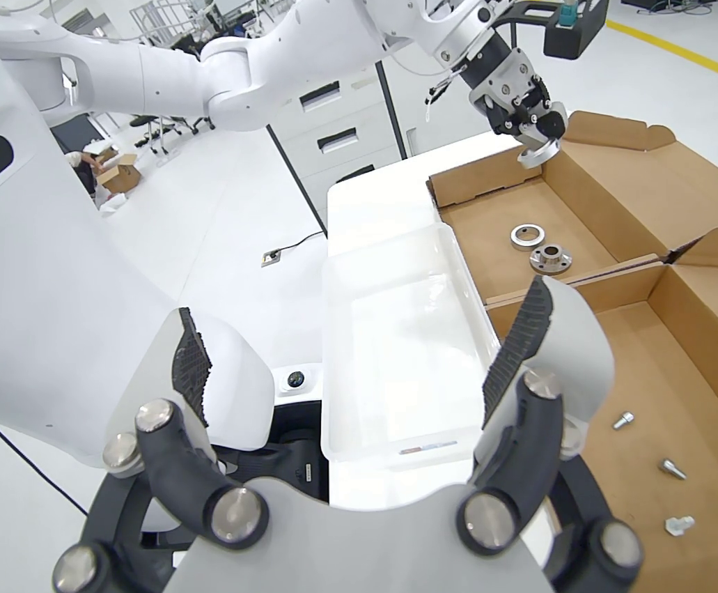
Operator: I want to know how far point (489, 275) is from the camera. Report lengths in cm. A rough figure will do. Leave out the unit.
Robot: 51
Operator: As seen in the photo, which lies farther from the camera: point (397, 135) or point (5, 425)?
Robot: point (397, 135)
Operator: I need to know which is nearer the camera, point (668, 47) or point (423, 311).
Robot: point (423, 311)
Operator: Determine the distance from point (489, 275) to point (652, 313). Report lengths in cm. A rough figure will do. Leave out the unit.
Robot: 21
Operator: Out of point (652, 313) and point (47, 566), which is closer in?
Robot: point (652, 313)
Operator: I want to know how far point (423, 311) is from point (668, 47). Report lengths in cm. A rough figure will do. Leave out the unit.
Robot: 312
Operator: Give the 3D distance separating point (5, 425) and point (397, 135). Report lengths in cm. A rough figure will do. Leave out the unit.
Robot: 104
